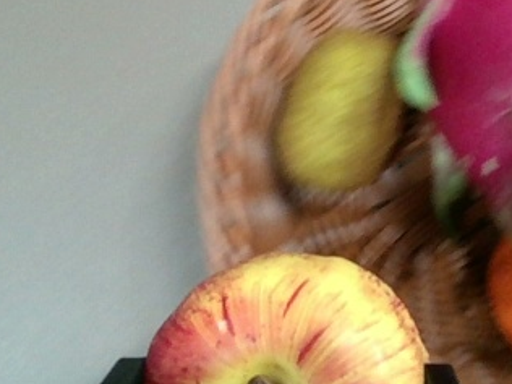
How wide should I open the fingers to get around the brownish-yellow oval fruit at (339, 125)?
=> Roughly 4.7 centimetres.
